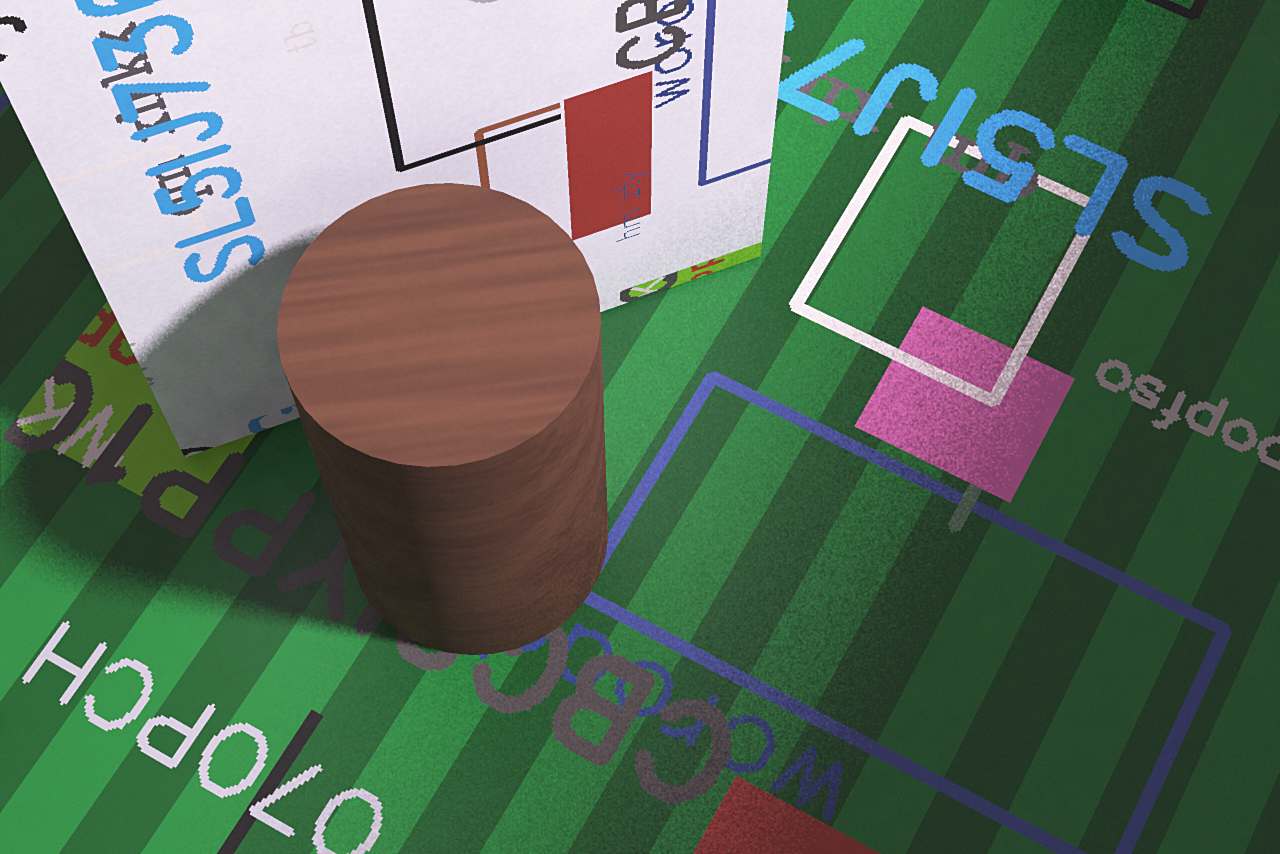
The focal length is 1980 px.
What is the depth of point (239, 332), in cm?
28.0
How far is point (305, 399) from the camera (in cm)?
23.6
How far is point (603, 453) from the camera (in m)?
0.270
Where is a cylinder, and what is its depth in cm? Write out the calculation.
Pixel: (455, 410)
Edge pixels: (318, 467), (601, 368)
Size in the image = √((601 - 318)² + (467 - 368)²) = 300 px
Real size ≈ 3.8 cm
Depth = focal length · real size / size in the image = 1980 · 3.8 / 300 = 25.1 cm
